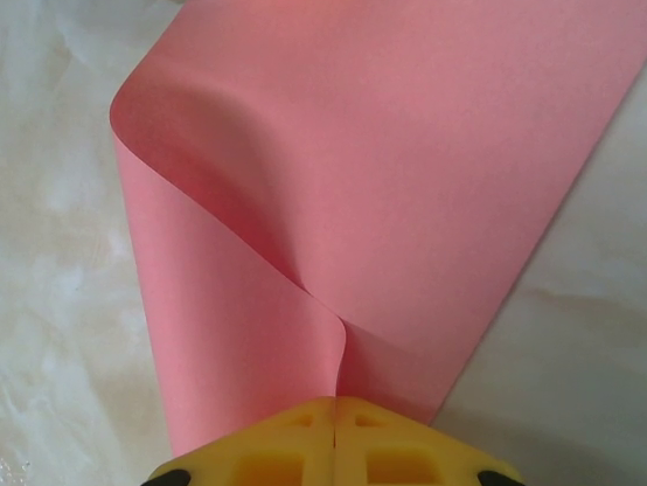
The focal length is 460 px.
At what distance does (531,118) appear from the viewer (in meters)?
0.078

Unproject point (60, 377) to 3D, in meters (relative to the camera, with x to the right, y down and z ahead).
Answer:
(-0.076, 0.039, 0.133)

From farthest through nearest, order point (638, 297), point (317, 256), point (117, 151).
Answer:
point (117, 151), point (317, 256), point (638, 297)

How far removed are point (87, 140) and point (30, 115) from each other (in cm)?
2.6

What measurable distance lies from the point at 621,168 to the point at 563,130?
11 millimetres

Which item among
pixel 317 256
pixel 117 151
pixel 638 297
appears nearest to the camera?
pixel 638 297

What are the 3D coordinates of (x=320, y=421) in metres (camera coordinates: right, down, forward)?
(0.000, 0.031, 0.078)

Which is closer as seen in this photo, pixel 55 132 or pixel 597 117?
pixel 597 117

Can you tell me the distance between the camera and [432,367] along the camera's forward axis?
85mm

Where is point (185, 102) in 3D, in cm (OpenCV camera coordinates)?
(-3.3, -3.3, 10.9)

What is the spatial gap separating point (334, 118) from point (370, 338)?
4.5 cm

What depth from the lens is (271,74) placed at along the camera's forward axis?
0.327ft

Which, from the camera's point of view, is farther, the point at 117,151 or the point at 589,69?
the point at 117,151

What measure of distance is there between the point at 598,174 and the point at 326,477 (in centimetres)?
6.3

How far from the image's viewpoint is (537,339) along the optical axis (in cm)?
7.8

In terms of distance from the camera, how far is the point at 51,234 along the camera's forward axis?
0.135 metres

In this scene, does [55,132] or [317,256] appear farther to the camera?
[55,132]

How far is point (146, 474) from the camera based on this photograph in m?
0.118

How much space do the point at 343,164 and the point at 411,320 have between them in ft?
0.111

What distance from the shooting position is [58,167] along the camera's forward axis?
5.24 inches

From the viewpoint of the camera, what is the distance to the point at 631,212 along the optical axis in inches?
2.84

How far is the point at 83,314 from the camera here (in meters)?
0.129

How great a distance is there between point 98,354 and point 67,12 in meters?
0.097
